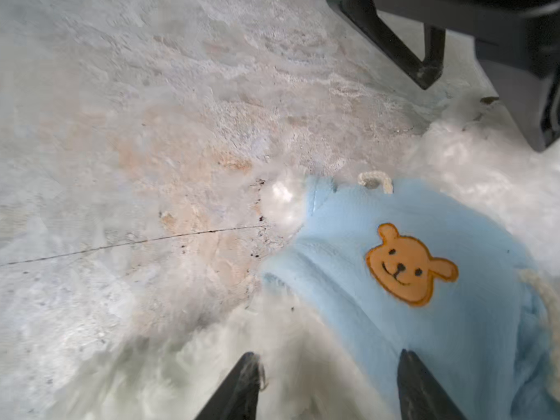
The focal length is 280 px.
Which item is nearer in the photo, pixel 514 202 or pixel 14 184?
pixel 514 202

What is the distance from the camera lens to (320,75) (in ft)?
0.851

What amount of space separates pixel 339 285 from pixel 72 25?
0.291 meters

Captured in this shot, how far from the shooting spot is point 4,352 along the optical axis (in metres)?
0.177

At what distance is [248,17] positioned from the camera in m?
0.277

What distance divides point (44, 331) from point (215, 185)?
12.2 centimetres

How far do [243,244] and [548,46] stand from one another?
0.180 metres

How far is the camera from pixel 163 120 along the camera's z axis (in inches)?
9.13

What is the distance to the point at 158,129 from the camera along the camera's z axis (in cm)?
22.9

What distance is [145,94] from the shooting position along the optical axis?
23.9 cm

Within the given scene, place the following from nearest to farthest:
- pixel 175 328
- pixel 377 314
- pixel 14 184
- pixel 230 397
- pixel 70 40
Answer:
pixel 230 397 < pixel 377 314 < pixel 175 328 < pixel 14 184 < pixel 70 40

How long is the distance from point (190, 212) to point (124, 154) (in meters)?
0.063

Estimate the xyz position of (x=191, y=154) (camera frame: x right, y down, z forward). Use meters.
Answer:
(-0.064, -0.039, 0.224)

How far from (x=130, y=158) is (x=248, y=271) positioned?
11.5cm

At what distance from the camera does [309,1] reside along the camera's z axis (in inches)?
11.49

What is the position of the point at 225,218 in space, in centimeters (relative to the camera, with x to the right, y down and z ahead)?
(-3.7, 0.6, 20.8)

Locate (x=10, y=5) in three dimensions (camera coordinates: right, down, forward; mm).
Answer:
(-208, -151, 259)

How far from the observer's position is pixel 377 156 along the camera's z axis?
23.3 cm

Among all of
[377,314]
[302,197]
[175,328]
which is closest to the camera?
[377,314]

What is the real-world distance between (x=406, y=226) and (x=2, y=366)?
22.4 cm

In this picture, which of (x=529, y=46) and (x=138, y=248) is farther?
(x=138, y=248)

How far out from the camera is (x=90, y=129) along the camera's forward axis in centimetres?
22.6
